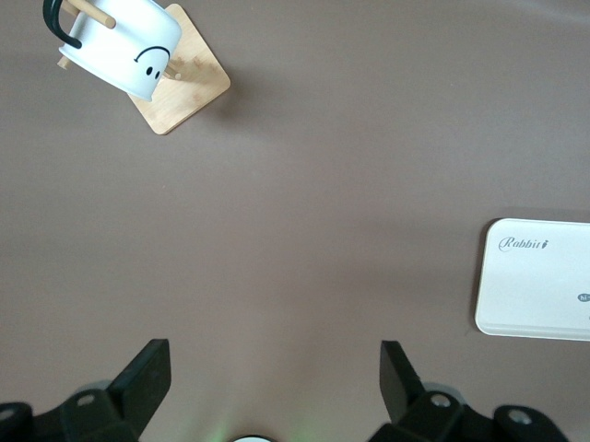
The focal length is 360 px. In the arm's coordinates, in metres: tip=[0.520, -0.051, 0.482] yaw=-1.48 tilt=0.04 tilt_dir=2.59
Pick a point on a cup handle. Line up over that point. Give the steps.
Cup handle: pixel (58, 31)
Going straight down, the gripper lands at: (298, 227)
Error right in the image: about -0.205 m
Error up in the image: about 0.218 m
Image right, in the arm's axes = (cos(yaw), sin(yaw)) = (cos(-1.48), sin(-1.48)) = (0.091, -0.996)
Image up, in the arm's axes = (-sin(yaw), cos(yaw)) = (0.996, 0.091)
Move = error right * image right + error up * image up = -0.205 * (0.091, -0.996) + 0.218 * (0.996, 0.091) = (0.198, 0.224) m
New position = tip + move = (0.520, -0.051) + (0.198, 0.224) = (0.718, 0.173) m
Length of the move = sqrt(0.198^2 + 0.224^2) = 0.299 m
Lined up before moving (within 0.02 m)? 0.299 >= 0.02, so no
